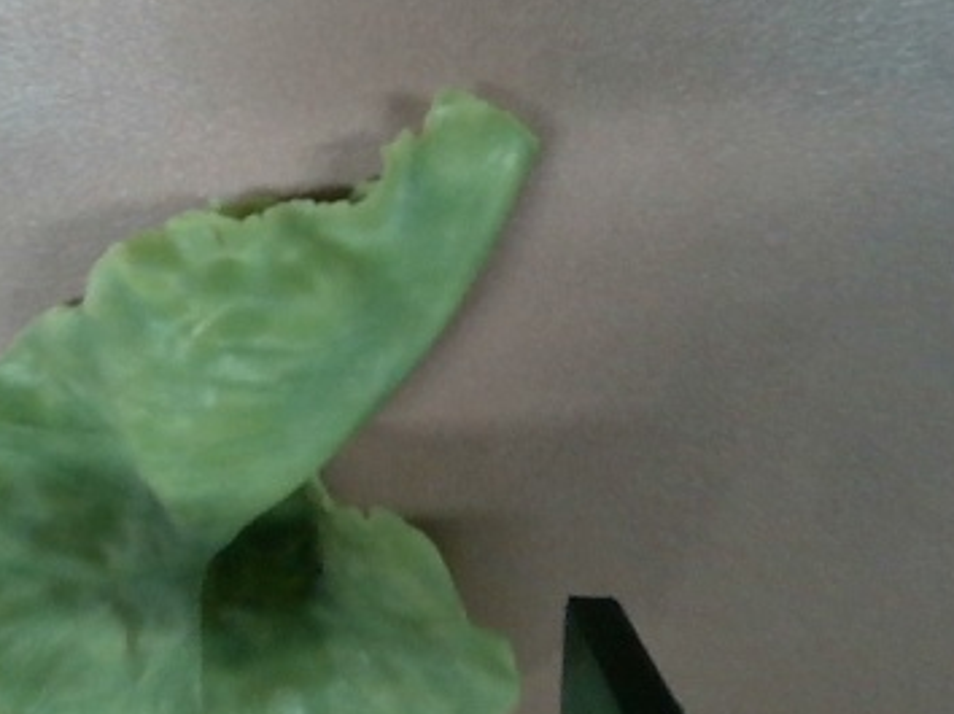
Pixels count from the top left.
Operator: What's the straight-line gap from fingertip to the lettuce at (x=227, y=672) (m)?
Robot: 0.008
